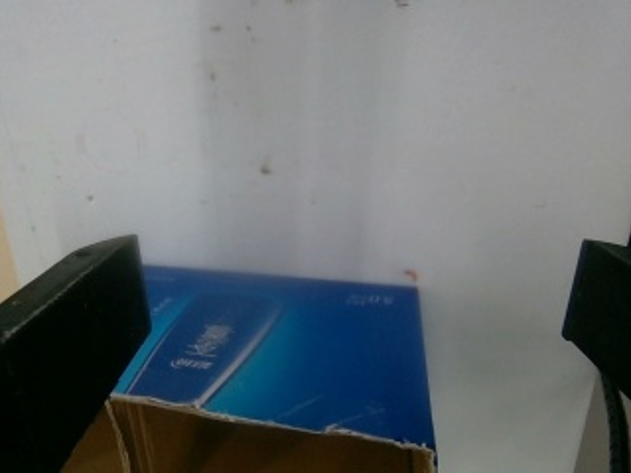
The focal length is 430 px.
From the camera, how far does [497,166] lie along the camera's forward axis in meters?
0.29

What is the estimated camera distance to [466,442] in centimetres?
36.7

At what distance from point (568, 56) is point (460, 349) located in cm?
22.0

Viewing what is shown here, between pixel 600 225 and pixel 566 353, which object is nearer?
pixel 600 225

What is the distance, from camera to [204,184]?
0.33m

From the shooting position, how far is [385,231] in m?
0.32

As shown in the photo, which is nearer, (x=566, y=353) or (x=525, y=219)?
(x=525, y=219)

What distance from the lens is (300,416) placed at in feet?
0.63

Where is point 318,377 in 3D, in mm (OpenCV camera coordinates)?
(1, 73, 220)

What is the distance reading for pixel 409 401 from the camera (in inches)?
8.06

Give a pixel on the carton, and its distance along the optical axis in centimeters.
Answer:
[308,345], 24.8 centimeters

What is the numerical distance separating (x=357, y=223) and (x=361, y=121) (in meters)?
0.07

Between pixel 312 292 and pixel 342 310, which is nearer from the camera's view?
pixel 342 310

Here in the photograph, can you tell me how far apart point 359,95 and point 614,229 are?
198 millimetres

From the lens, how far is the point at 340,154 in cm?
30.9

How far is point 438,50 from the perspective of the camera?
27.7cm

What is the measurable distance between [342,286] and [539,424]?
20.3cm

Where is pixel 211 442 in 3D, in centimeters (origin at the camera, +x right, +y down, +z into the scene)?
(-7.2, 14.4, 29.7)
